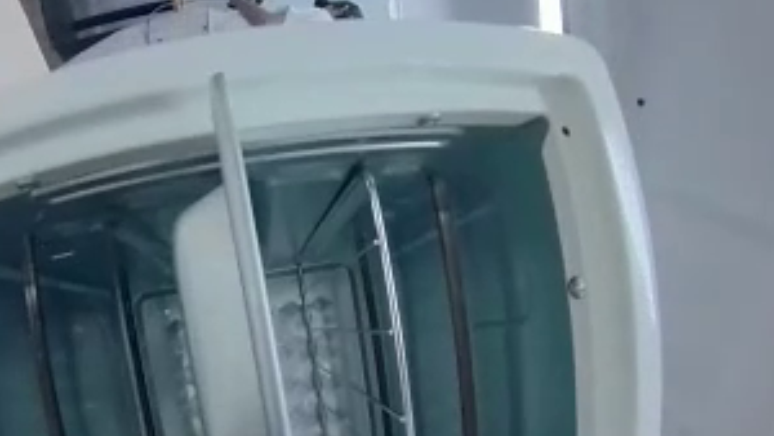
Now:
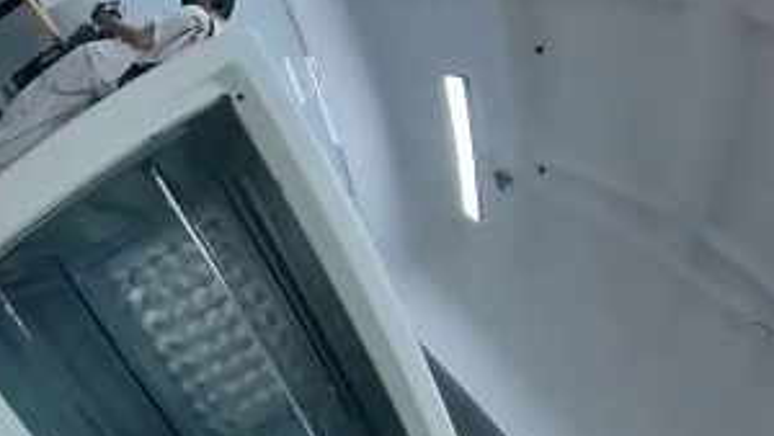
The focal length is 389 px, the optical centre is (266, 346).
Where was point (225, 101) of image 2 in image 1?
[537, 128]
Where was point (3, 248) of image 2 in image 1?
[70, 190]
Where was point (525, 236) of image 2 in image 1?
hidden
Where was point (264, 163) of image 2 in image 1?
[563, 244]
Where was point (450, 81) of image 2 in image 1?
hidden
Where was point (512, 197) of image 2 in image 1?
hidden
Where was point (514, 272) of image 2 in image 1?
out of view
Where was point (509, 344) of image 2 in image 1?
out of view
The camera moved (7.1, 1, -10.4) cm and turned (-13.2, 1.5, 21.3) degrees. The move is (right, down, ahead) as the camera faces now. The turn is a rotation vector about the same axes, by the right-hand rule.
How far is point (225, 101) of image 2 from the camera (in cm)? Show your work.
In image 1: (537, 128)
Lens distortion: too large to triangulate
Estimated depth ≈ 18.6 cm
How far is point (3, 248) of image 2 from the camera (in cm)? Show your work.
In image 1: (70, 190)
Lens distortion: too large to triangulate
Estimated depth ≈ 20.4 cm
